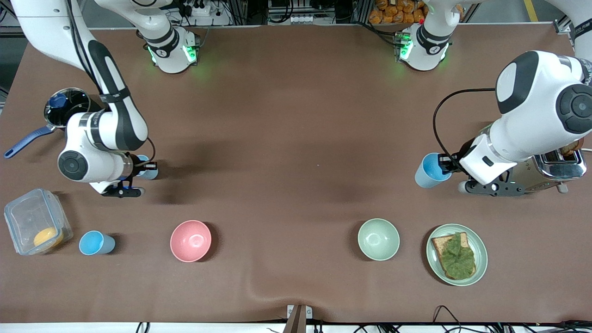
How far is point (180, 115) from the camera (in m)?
1.213
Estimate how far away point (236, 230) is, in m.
1.052
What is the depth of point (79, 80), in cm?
128.3
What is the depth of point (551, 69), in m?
0.463
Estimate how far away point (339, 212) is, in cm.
106.0
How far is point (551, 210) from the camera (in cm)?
105.0
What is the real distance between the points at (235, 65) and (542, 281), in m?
1.343
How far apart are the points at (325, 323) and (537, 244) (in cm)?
75.1
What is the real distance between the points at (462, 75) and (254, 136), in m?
0.884
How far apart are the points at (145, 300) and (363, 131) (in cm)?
95.3
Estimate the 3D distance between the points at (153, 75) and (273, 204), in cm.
76.2
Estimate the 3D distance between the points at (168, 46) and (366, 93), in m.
0.791
